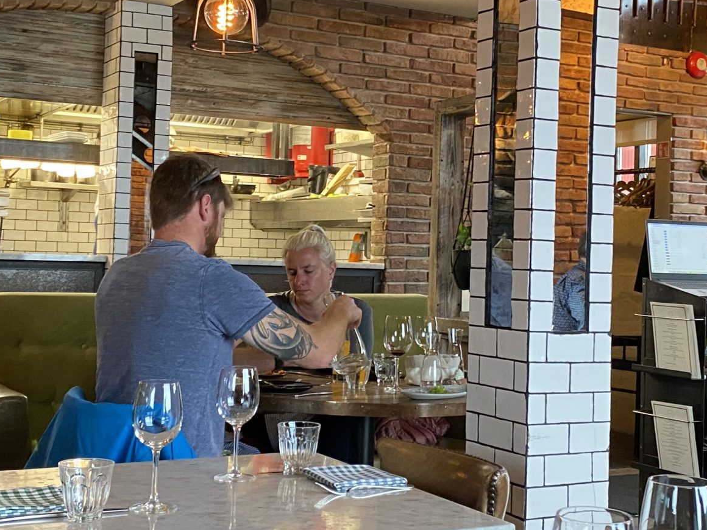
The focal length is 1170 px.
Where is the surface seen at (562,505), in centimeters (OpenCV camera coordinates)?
(66, 76, 368)

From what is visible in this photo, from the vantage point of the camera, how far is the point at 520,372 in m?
3.52

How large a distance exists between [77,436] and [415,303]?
3025mm

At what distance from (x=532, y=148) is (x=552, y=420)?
2.72 feet

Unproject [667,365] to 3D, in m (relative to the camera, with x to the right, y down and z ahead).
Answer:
(1.39, 0.45, 5.16)

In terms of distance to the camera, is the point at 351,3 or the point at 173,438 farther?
the point at 351,3

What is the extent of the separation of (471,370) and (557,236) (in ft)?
1.74

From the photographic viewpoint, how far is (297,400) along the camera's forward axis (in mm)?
3623

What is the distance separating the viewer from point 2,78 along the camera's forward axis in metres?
7.18

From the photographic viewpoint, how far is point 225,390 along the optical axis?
2.40 m

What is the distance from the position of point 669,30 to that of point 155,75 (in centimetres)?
394

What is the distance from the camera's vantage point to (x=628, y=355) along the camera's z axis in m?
8.70

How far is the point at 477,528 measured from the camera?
2072mm

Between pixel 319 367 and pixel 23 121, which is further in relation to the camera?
pixel 23 121

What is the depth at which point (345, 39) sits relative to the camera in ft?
26.4

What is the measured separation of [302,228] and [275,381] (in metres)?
6.84

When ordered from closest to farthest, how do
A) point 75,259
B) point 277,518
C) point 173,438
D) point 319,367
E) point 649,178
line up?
point 277,518 < point 173,438 < point 319,367 < point 75,259 < point 649,178

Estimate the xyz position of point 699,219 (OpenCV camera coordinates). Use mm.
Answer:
(2625, -345, 8766)

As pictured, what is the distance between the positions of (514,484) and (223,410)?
1.43 metres

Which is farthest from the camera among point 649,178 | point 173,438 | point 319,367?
point 649,178

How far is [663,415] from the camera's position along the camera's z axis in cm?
516

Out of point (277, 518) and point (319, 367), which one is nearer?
point (277, 518)

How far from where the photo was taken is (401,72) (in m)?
8.25
